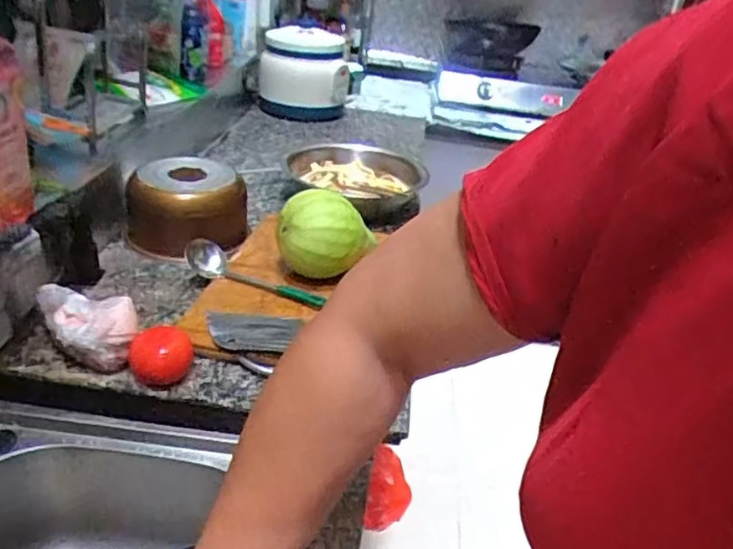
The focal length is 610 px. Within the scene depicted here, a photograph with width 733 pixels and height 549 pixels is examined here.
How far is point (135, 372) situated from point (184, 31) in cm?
96.6

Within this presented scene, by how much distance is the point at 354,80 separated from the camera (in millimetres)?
2153

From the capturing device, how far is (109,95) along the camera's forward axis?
3.606 ft

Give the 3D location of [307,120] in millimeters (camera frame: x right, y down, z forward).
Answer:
(-158, -413, 1632)

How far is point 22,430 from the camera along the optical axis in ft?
2.081

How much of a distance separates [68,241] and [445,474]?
969 millimetres

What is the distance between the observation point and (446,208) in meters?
0.313

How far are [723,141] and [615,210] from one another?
0.147 feet

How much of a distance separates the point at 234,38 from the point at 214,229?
0.932 meters

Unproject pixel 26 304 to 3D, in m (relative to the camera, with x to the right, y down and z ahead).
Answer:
(-0.409, 0.036, 0.731)

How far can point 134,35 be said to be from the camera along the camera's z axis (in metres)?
1.133

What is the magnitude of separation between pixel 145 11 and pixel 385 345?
1.196 meters

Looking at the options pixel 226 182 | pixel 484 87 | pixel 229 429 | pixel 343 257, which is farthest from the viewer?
pixel 484 87

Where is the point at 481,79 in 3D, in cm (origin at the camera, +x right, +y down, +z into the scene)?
(37.1, -62.9, 196.0)

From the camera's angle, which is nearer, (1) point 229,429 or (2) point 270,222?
(1) point 229,429

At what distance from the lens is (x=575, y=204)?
0.247m

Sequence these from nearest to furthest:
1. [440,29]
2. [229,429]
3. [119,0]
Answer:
[229,429], [119,0], [440,29]

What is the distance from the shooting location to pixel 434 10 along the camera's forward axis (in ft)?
7.132

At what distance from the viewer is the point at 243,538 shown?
339mm

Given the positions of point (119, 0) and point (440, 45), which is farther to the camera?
point (440, 45)

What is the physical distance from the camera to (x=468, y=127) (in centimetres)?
187.6

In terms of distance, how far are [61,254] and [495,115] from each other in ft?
4.747

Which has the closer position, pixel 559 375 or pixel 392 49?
pixel 559 375
